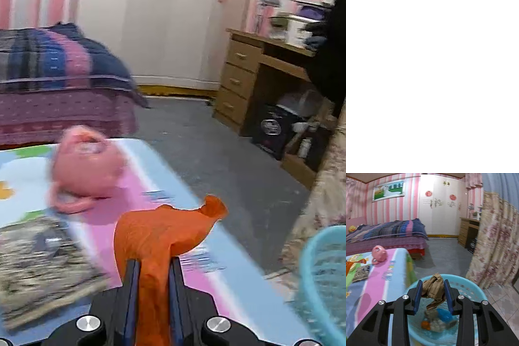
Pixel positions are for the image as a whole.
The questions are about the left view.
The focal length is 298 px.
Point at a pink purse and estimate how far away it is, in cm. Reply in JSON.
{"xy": [87, 168], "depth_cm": 32.0}
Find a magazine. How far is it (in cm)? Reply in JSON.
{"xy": [37, 263], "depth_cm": 24.4}
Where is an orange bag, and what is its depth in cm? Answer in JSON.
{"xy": [159, 240], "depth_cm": 11.9}
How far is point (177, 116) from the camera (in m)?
2.189
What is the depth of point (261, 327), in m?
0.236
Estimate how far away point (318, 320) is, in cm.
23.1
